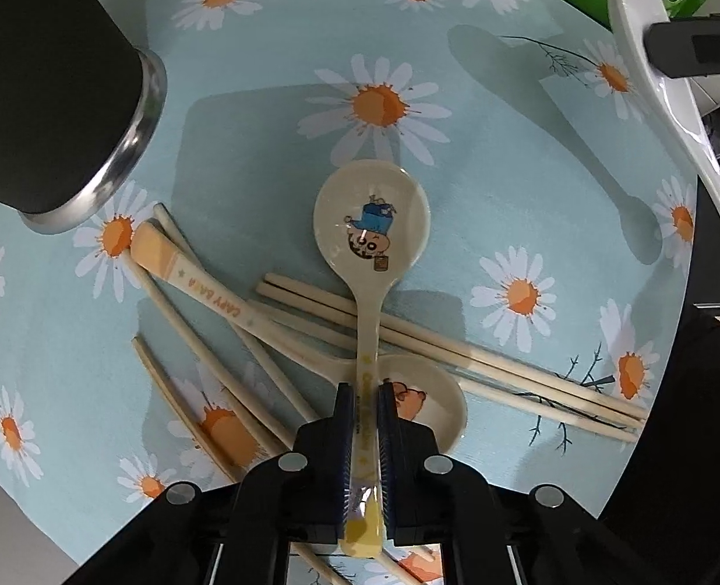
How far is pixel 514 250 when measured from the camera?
0.462ft

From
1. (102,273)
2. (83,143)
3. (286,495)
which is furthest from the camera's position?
(102,273)

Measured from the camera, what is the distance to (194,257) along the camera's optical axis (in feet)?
0.45

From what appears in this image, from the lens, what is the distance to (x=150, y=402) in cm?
13.2

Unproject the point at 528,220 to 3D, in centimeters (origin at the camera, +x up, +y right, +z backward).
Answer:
(3.2, 7.3, -14.2)

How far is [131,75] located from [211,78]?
1.66 inches

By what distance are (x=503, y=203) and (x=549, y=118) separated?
0.197 feet

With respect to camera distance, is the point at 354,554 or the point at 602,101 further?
the point at 602,101

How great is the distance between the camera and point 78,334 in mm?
134

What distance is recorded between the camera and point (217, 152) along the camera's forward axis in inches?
5.59

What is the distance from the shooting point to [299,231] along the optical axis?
0.458 ft

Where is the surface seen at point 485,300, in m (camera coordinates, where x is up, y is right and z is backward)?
(-0.003, 0.050, -0.139)

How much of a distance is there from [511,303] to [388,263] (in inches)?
2.14

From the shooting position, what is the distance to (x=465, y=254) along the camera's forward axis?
14.0cm

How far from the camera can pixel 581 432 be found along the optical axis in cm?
13.5

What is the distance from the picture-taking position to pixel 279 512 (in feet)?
0.20

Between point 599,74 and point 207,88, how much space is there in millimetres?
221

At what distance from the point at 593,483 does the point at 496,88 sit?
0.20 metres

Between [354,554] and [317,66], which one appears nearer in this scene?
[354,554]

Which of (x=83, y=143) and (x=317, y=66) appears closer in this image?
(x=83, y=143)

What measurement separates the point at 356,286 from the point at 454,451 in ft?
0.26

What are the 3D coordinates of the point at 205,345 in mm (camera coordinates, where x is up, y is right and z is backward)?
(-21, -62, -135)

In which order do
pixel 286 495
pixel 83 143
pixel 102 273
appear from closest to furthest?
pixel 286 495 → pixel 83 143 → pixel 102 273
